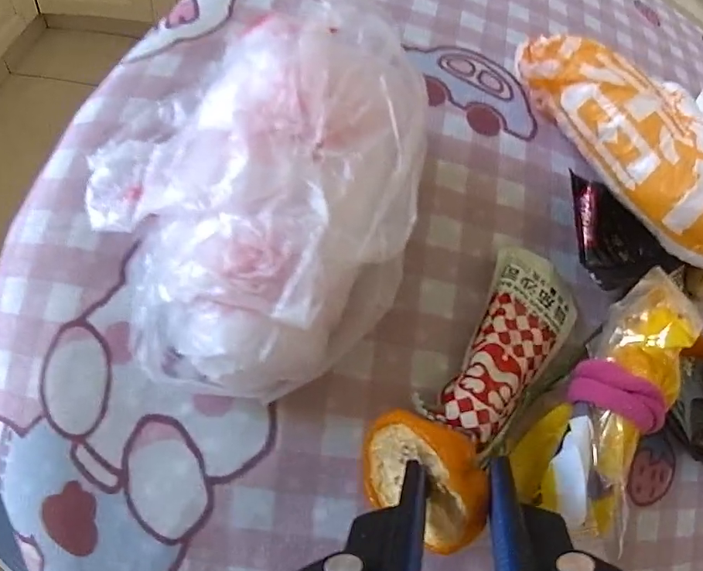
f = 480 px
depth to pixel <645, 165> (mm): 141
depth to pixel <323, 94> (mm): 117
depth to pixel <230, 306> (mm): 110
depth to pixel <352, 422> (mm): 135
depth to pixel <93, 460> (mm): 118
